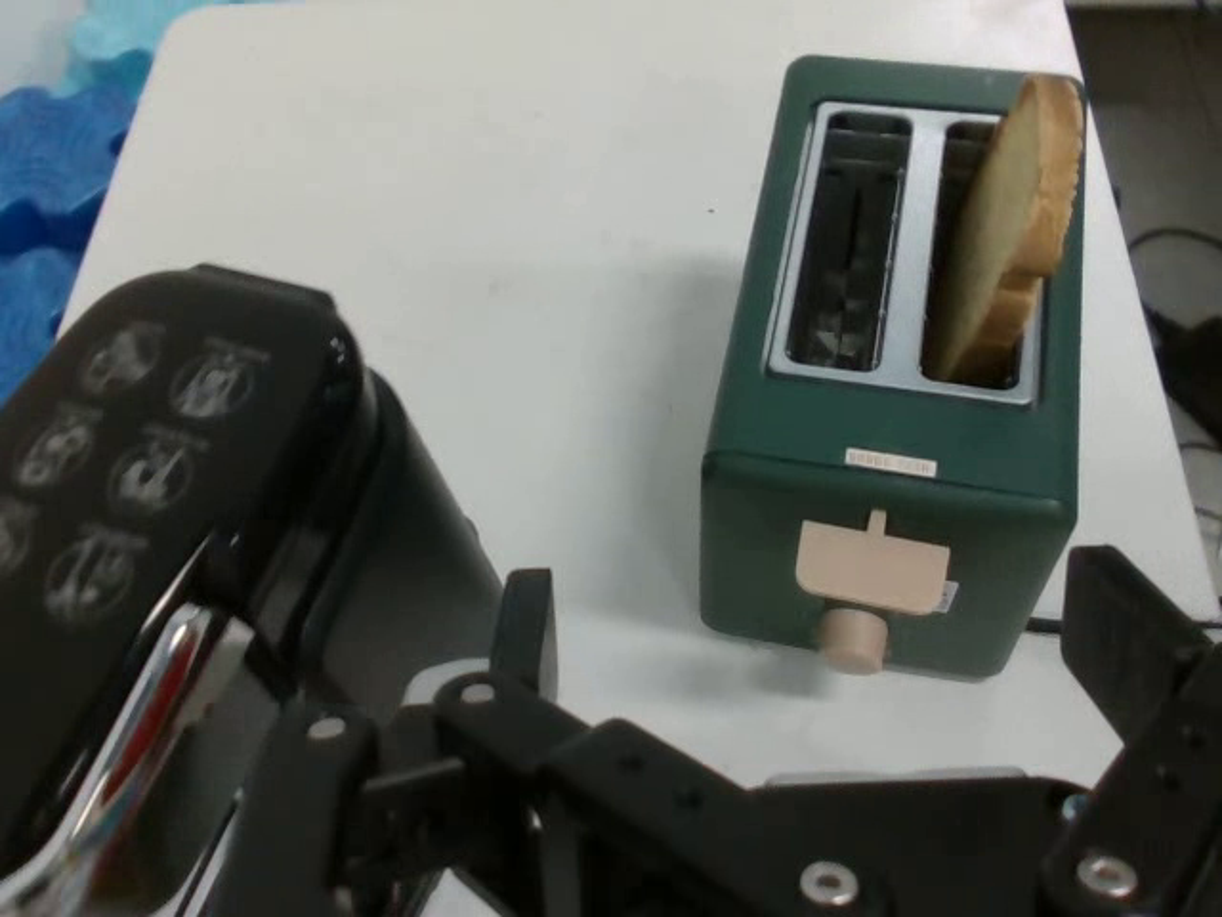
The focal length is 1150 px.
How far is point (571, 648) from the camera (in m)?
0.54
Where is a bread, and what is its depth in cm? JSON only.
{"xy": [1007, 239], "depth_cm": 40.4}
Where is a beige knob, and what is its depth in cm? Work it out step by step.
Location: (850, 631)
Opposite edges: (820, 640), (886, 640)
Span in the image = 886 - 820 = 66 px
Actual span ≈ 2.6 cm
Depth = focal length · actual span / span in the image = 1150 · 2.6 / 66 = 45.3 cm
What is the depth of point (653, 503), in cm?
57.5
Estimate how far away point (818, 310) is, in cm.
54.4
